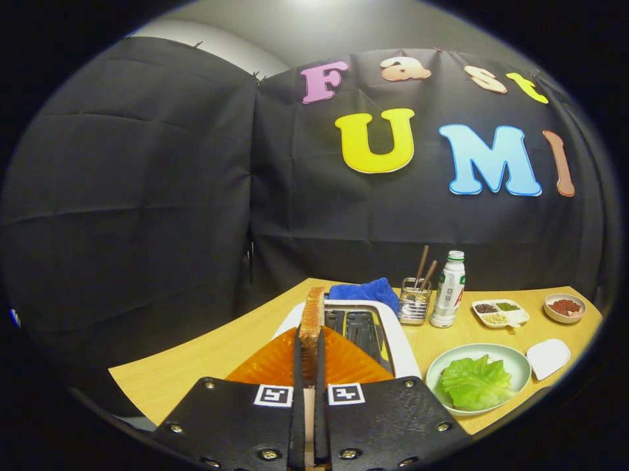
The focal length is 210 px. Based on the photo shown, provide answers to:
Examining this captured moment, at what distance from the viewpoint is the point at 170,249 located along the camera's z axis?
0.666m

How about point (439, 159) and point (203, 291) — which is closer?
point (439, 159)

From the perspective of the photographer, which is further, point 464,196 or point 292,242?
point 292,242

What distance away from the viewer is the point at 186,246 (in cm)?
73.4

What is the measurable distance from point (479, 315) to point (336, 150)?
0.844 meters

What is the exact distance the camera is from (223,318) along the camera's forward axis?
2.948 ft

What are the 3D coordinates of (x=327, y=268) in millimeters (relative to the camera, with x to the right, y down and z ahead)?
(53, 157, 878)

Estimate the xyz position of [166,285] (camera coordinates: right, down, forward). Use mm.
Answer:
(-553, 209, 644)

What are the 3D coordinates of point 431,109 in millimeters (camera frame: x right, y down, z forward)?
(451, -567, 596)

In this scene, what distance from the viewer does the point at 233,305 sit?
0.968 meters

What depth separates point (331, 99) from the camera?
0.829 m

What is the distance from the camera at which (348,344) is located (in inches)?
4.28

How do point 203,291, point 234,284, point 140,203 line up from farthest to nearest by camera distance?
point 234,284
point 203,291
point 140,203

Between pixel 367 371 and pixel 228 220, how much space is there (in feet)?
3.176

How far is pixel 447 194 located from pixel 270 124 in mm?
927

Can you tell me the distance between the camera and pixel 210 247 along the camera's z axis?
2.772 ft

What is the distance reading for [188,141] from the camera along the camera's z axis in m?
0.692

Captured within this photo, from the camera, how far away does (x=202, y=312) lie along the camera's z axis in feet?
2.583

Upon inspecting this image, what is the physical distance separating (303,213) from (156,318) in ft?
2.573

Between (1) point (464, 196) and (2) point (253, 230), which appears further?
(2) point (253, 230)

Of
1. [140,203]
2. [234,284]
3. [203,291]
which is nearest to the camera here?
[140,203]

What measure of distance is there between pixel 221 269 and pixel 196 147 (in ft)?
2.092

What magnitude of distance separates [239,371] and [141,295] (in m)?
0.753
